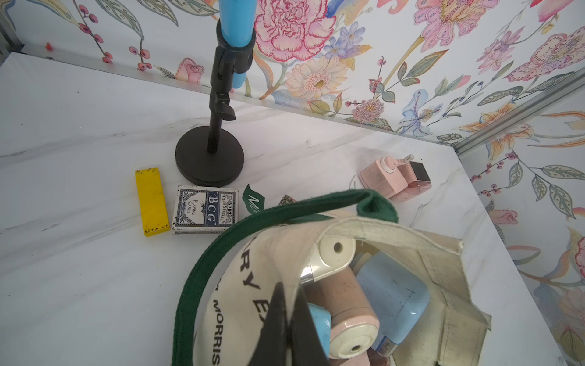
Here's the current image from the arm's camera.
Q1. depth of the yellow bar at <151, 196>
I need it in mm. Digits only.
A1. 289

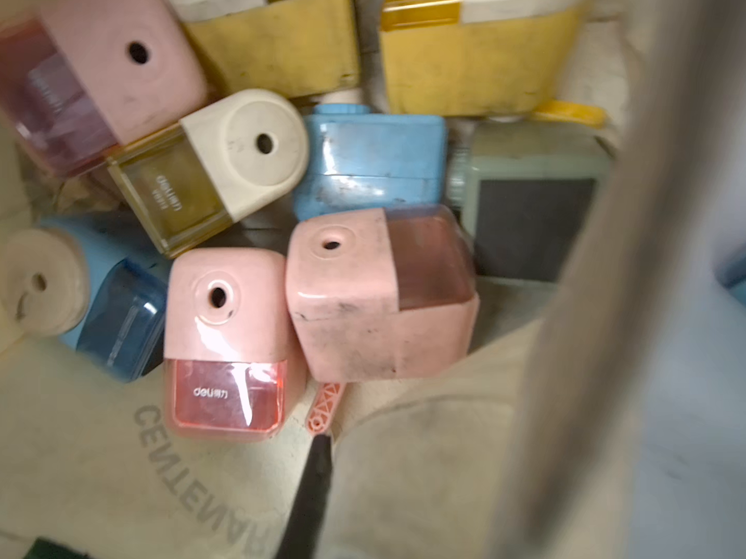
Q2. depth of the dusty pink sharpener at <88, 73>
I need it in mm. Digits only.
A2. 129

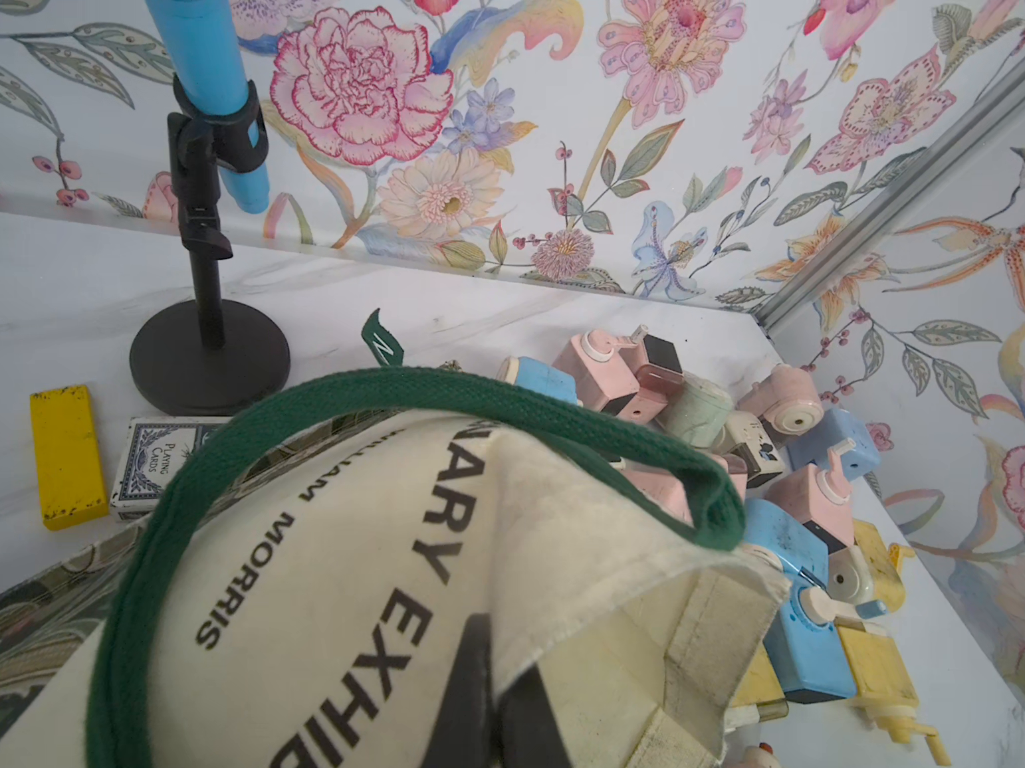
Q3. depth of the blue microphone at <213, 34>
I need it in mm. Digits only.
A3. 207

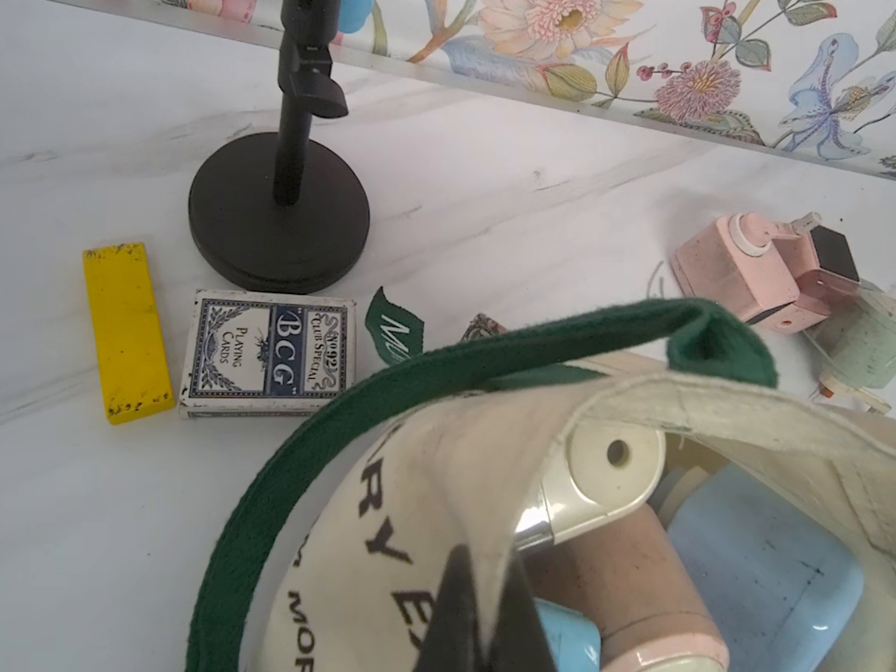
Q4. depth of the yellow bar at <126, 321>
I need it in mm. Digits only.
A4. 290

